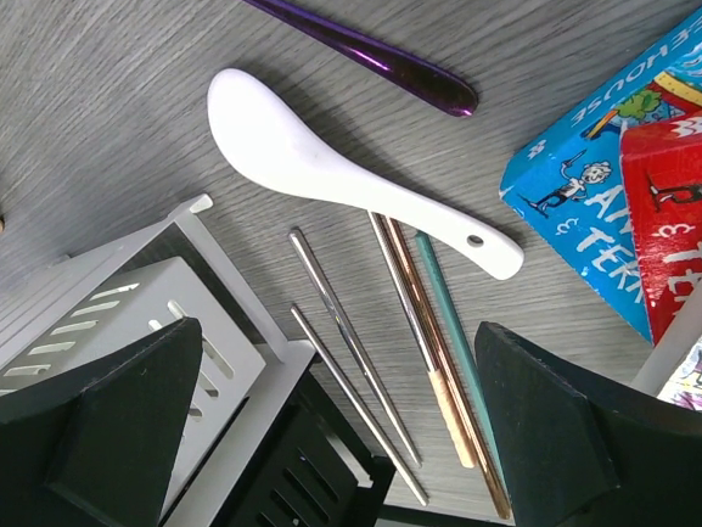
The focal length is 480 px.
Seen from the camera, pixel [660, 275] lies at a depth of 118 millimeters.
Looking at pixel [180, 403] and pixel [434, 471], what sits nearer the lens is pixel [180, 403].
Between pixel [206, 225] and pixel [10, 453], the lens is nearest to pixel [10, 453].
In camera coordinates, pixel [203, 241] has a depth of 244 millimeters.
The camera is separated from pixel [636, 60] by 124 millimeters.
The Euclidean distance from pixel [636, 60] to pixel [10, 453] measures 156 millimeters.
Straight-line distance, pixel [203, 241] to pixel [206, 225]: 9 millimeters.
